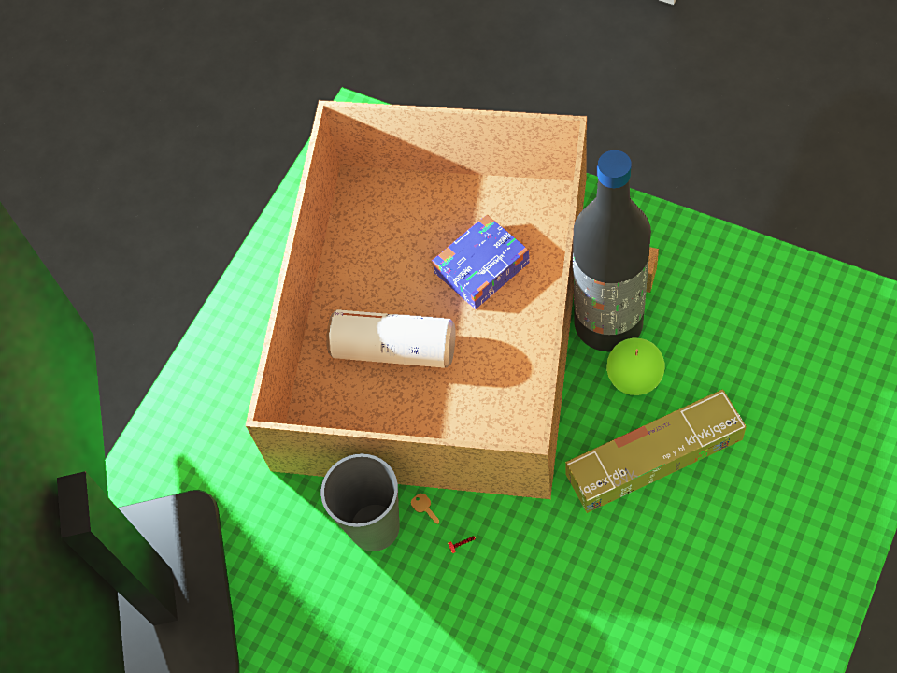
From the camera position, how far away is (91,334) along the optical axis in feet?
4.491

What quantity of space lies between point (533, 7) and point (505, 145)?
53.40 inches

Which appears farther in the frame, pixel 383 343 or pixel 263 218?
pixel 263 218

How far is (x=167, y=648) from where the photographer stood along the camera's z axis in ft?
4.375

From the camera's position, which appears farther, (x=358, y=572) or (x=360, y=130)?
(x=360, y=130)

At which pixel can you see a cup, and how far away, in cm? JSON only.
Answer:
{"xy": [363, 500], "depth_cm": 137.9}

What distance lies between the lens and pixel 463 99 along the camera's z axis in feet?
8.808

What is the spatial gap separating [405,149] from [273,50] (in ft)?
4.379

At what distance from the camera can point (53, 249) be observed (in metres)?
2.605

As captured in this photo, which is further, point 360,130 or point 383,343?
point 360,130

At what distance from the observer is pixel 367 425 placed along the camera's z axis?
1435 mm

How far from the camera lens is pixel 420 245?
1.535m

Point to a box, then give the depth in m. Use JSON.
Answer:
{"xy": [481, 261], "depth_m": 1.483}

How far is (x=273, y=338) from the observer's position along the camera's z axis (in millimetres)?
1369

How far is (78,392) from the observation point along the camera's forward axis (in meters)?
1.268

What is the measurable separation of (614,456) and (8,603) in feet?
2.077

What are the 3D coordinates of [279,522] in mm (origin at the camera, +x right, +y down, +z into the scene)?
(-177, 195, 1395)

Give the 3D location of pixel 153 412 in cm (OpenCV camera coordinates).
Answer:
(-32.5, 8.4, 146.8)

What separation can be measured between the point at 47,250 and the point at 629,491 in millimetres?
1604
